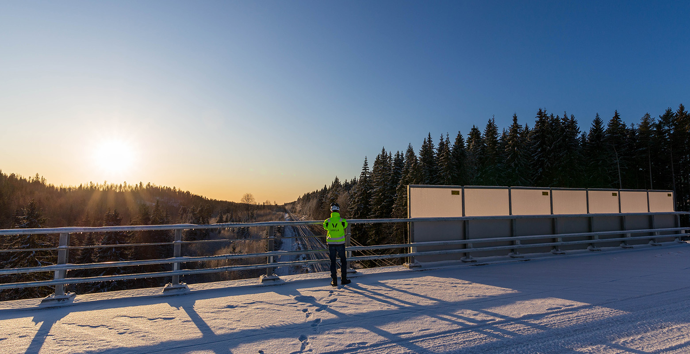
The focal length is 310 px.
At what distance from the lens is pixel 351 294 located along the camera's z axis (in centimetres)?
597

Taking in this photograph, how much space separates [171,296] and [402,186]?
39.4m

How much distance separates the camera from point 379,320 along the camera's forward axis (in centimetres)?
457

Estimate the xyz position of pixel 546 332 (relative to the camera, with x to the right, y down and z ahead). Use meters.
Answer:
(2.66, 2.05, 4.14)

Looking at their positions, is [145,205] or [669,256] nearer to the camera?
[669,256]

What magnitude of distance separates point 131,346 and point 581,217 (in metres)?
13.2

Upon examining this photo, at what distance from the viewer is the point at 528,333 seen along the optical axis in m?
4.12

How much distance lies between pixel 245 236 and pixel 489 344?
69589 mm

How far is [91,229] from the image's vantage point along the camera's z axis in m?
5.57

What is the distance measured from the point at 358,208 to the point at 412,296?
52.2m

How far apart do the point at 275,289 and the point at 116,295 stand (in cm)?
282

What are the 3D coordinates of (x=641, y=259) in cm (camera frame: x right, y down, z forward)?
(925, 256, 983)

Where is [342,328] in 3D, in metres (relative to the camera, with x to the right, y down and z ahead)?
(-0.04, 2.05, 4.28)

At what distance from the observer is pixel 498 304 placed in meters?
5.30

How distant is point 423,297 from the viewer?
5.76 meters

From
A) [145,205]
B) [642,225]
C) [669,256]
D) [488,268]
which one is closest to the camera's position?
[488,268]

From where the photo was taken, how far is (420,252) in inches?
327

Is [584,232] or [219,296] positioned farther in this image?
[584,232]

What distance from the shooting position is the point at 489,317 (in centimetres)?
469

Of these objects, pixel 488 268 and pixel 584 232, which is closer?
pixel 488 268

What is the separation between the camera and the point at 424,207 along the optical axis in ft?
28.2

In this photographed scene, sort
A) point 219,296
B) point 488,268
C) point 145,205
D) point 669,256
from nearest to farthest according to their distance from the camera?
point 219,296, point 488,268, point 669,256, point 145,205

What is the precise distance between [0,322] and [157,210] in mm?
63850
